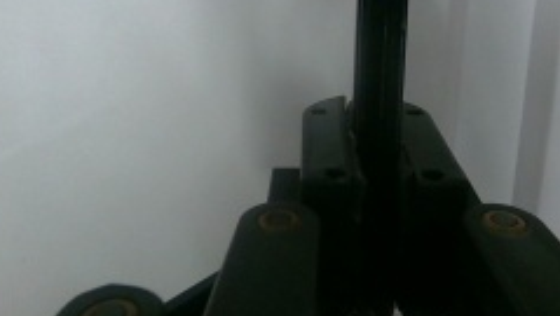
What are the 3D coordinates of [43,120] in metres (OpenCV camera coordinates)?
(-0.065, -0.011, 0.143)

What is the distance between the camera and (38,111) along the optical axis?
0.142 metres

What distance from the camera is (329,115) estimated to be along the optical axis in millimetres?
102

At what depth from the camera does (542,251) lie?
6.6 cm

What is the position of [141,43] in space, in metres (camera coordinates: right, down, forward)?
(-0.036, -0.030, 0.134)

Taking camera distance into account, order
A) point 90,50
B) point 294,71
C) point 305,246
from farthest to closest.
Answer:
point 294,71 > point 90,50 > point 305,246

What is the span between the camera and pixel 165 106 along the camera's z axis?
14.5cm

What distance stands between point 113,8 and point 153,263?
0.264ft

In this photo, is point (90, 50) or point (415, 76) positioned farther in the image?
point (415, 76)

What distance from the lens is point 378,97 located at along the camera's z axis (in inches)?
3.18

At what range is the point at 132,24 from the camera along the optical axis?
13.1 centimetres

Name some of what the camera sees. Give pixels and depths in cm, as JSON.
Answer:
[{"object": "lid", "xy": [144, 73], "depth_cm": 13.8}]

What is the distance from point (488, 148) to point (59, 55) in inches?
5.47

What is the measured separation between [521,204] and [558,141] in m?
0.027

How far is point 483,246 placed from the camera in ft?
0.222

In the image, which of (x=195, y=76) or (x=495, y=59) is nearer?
(x=195, y=76)

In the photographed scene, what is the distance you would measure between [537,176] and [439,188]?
125 mm

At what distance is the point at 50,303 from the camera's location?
16.3cm
